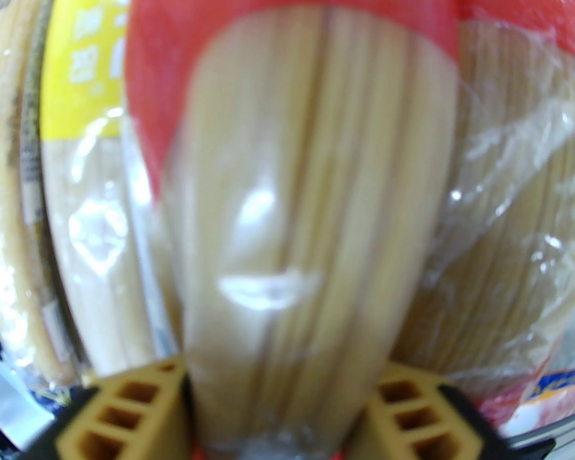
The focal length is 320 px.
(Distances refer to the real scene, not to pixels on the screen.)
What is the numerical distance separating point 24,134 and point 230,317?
0.098 meters

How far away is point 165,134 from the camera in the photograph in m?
0.066

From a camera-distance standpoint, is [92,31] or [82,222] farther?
[82,222]

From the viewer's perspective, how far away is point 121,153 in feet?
0.227

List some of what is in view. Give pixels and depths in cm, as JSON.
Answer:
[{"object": "red spaghetti pack", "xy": [305, 178], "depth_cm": 5.2}]

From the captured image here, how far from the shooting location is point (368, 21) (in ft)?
0.151

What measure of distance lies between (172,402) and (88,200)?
0.196 feet

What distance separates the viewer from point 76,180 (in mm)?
75

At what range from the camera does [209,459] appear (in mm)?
68

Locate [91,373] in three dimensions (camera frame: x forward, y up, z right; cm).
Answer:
(11.7, -7.3, -9.6)

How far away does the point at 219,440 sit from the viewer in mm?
66

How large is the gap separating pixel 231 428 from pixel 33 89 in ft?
0.413

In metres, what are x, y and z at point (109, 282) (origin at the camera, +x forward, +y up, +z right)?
(0.083, -0.017, -0.054)

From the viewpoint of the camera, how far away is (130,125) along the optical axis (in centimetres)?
6.6

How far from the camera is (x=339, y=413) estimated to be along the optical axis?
6.3 centimetres

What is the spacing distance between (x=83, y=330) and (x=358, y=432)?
103 millimetres

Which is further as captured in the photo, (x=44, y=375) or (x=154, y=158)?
(x=44, y=375)

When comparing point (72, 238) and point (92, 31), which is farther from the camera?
point (72, 238)
